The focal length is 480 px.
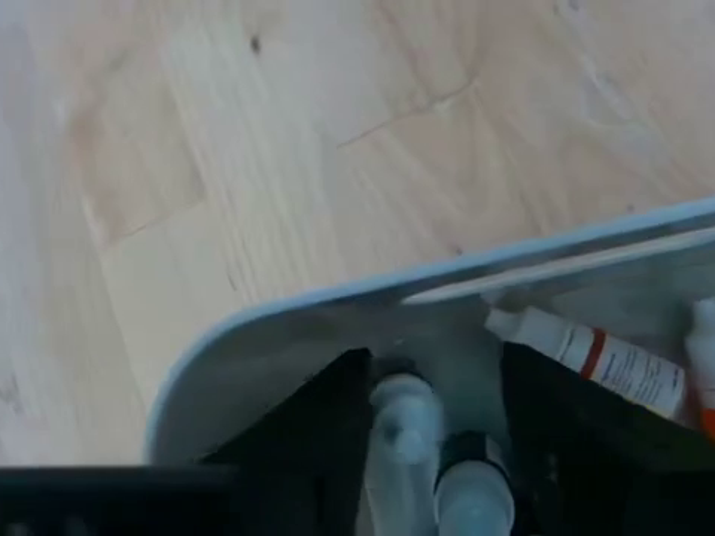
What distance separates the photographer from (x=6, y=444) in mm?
180

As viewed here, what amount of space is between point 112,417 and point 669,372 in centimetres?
17.0

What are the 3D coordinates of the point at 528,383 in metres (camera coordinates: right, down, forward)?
(0.032, 0.021, 0.087)

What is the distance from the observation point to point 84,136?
0.181m

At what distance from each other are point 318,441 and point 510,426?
5.1 centimetres

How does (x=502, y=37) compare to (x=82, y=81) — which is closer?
(x=502, y=37)

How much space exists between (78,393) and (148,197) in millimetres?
73

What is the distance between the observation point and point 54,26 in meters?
0.188

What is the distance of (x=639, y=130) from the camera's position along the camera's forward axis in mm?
129

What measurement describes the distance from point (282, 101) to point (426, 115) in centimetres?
4.8

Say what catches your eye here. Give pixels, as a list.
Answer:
- red band (596,358)

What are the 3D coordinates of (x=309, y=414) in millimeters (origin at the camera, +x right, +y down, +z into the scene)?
(-7, 22, 73)

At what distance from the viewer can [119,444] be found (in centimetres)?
16.7

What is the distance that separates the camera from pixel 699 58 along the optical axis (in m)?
0.126

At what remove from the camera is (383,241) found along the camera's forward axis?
0.147m

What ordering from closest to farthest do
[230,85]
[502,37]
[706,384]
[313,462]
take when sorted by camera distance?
1. [313,462]
2. [706,384]
3. [502,37]
4. [230,85]

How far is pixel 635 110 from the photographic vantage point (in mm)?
129

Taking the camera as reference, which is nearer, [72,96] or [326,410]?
[326,410]
